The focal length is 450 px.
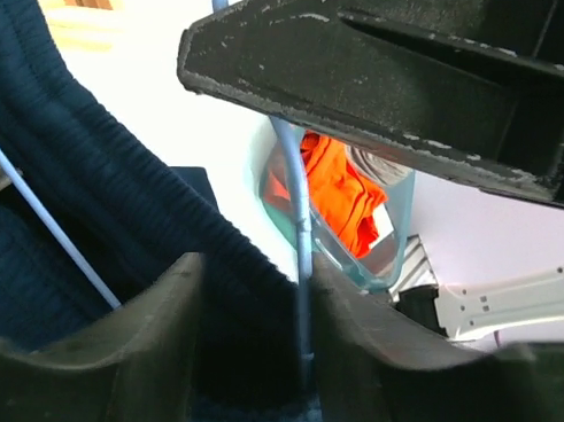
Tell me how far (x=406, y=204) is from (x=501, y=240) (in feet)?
0.741

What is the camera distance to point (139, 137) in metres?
0.456

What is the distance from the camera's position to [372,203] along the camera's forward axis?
705 mm

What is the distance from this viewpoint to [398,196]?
0.758 meters

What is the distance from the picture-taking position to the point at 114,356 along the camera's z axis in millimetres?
63

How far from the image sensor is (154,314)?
0.291 feet

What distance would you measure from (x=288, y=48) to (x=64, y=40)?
0.384 m

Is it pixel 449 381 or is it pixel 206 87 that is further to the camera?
pixel 206 87

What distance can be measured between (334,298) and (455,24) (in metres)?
0.065

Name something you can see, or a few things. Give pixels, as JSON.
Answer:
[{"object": "waistband", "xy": [116, 190]}, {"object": "hanger wire", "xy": [300, 249]}]

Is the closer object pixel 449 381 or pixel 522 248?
pixel 449 381

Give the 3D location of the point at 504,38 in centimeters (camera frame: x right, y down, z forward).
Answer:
(4.8, -3.7, 9.9)

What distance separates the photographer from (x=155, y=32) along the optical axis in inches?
20.38

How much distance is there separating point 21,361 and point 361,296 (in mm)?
76

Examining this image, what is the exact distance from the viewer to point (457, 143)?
102mm

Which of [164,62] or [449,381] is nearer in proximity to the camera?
[449,381]

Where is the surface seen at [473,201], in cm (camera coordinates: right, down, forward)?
(34.8, -1.8, 83.4)

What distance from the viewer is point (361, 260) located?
0.675 metres
